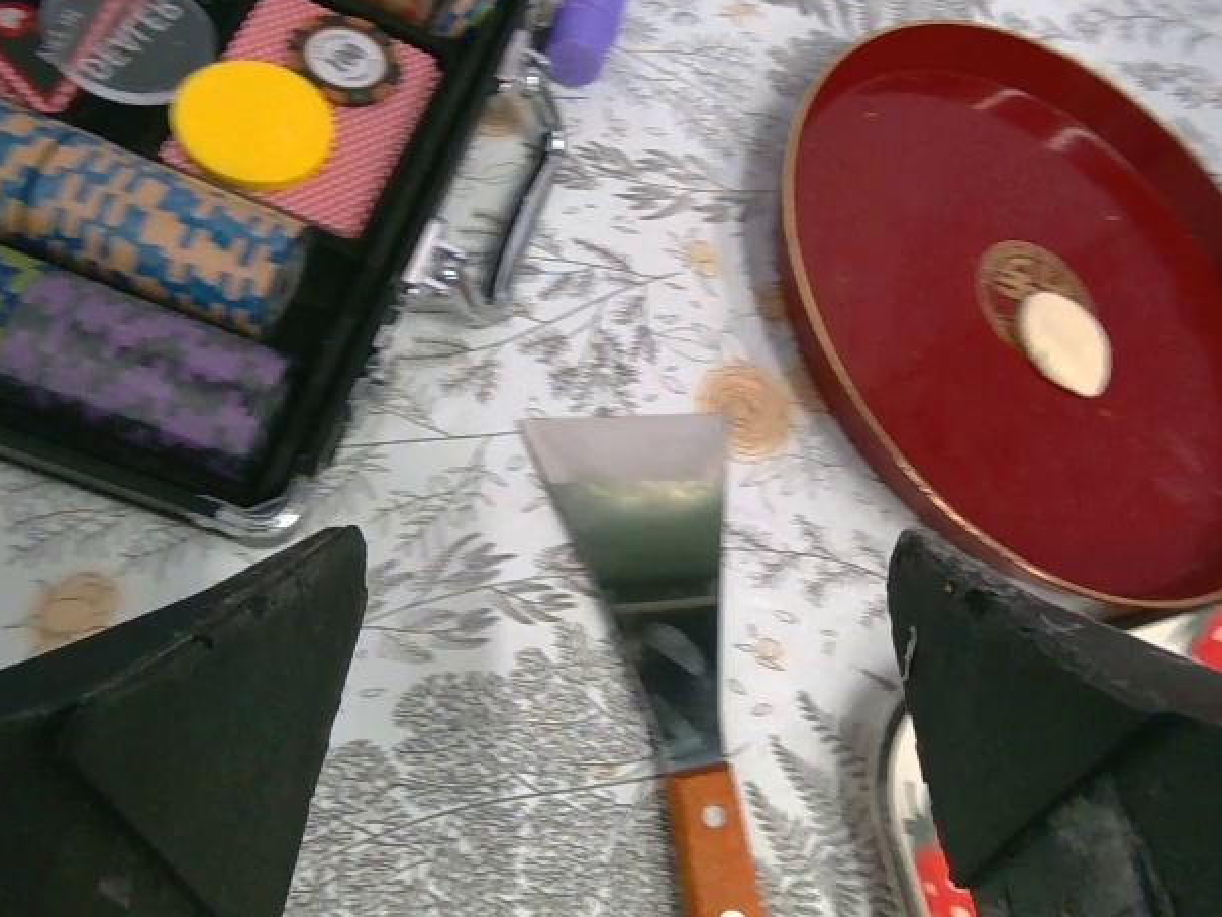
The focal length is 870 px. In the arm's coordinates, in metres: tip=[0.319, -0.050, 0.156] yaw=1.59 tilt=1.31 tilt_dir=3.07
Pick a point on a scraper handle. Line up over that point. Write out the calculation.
Scraper handle: pixel (705, 817)
Where the gripper would land: (475, 678)
Gap right in the image ≈ 0.074 m
Gap up in the image ≈ -0.039 m
Image right, in the arm's axes = (cos(yaw), sin(yaw)) = (cos(1.59), sin(1.59)) = (-0.019, 1.000)
Image up, in the arm's axes = (-sin(yaw), cos(yaw)) = (-1.000, -0.019)
Move = gap right × image right + gap up × image up = 0.074 × (-0.019, 1.000) + (-0.039) × (-1.000, -0.019) = (0.038, 0.075) m
New position = tip + move = (0.319, -0.050) + (0.038, 0.075) = (0.357, 0.025) m
Length of the move = √(0.038² + 0.075²) = 0.084 m
Lined up already (within 0.02 m)? 0.084 ≥ 0.02, so no
